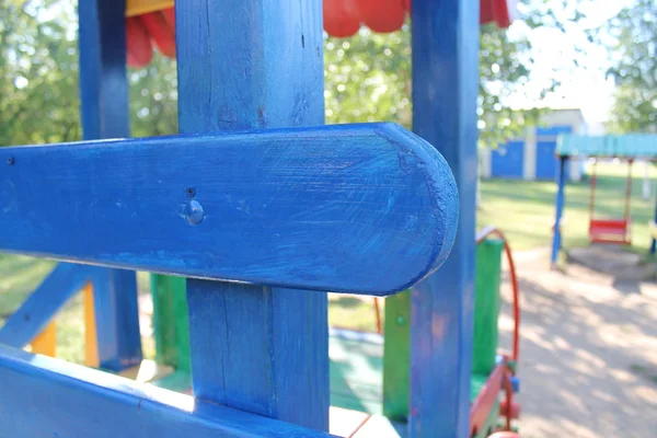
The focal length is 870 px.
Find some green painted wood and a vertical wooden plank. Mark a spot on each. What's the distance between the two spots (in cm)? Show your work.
Green painted wood: at (486, 306), depth ≈ 310.7 cm
Vertical wooden plank: at (396, 356), depth ≈ 260.1 cm
Gap in the image plane ≈ 37.4 cm
Depth gap = 310.7 - 260.1 = 50.6 cm
Total distance = √(gap in the image plane² + depth gap²) = √(37.4² + 50.6²) = 62.9 cm
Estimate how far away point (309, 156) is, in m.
1.54
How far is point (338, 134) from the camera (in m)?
1.53
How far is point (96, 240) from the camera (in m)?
1.69
